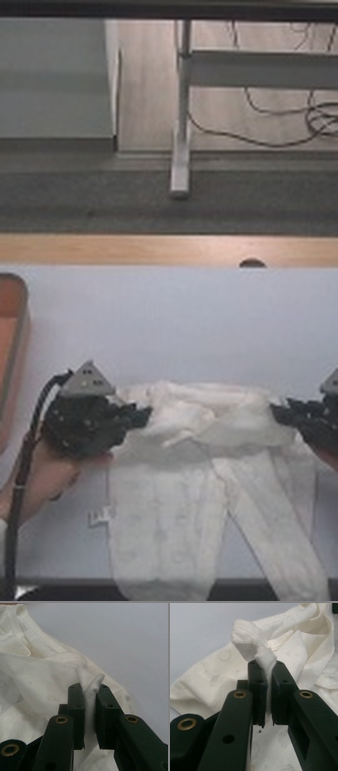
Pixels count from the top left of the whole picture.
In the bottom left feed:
Measured from the camera, the surface at column 76, row 618 is 0.308 metres away.
Going straight from the surface at column 110, row 728 to the surface at column 74, row 695 covers 0.029 metres.
The distance from the camera to the surface at column 74, row 695 is 0.092 metres.
The surface at column 161, row 732 has a depth from the camera of 0.158 metres.
The range from the camera to the surface at column 22, row 732 is 0.154 metres.
